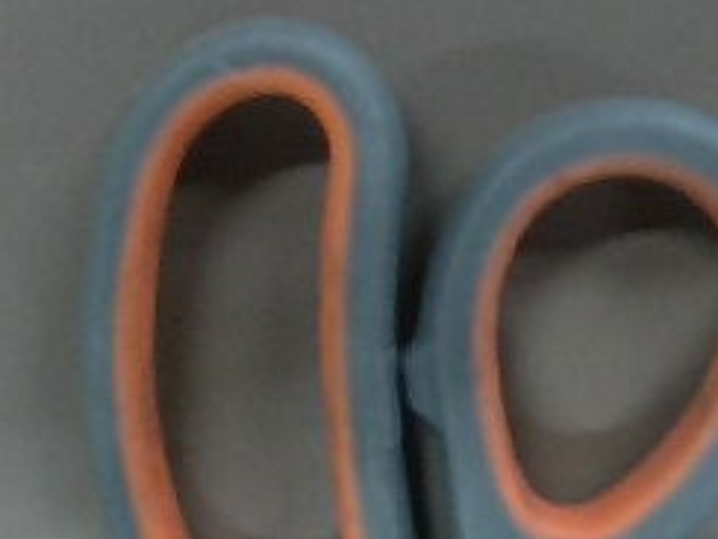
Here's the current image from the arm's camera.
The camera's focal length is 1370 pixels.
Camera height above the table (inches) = 6.0
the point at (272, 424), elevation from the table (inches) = 0.0
